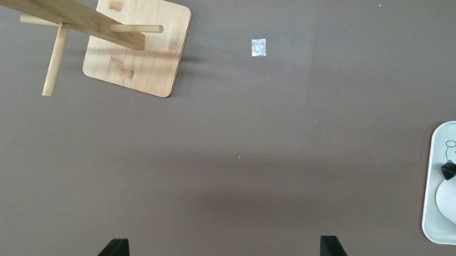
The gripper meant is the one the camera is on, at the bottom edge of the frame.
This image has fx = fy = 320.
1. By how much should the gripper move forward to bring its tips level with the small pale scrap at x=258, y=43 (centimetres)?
40.6
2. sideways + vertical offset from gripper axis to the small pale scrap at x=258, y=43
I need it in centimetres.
right by 2.9; up by 16.3
